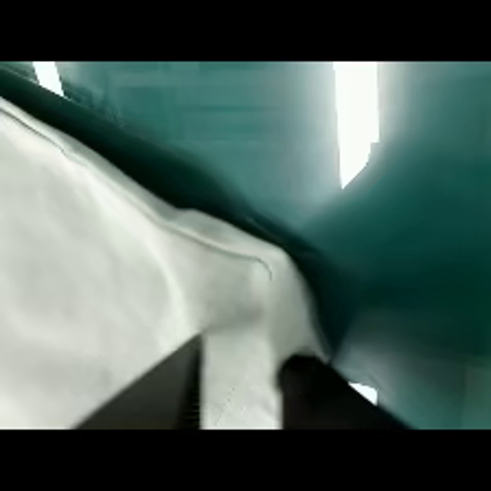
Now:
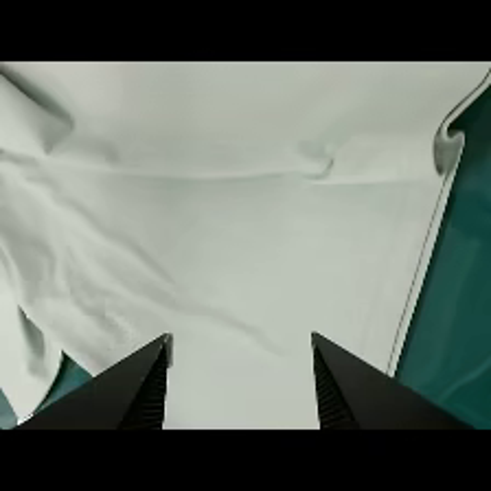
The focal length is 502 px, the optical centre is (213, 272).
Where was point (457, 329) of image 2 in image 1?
out of view
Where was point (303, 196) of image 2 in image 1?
out of view
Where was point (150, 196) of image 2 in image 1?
out of view
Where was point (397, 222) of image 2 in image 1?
out of view
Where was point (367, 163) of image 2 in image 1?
out of view
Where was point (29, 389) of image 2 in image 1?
out of view
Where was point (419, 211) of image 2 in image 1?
out of view
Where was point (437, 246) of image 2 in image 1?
out of view
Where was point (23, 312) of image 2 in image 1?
out of view
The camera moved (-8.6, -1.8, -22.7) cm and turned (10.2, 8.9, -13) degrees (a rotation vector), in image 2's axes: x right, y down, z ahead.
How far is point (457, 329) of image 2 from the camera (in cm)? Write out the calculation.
Same point in image 1: out of view, so can't triangulate
Depth by eye ≈ 35.9 cm
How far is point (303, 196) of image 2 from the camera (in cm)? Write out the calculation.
Same point in image 1: out of view, so can't triangulate
Depth by eye ≈ 39.3 cm
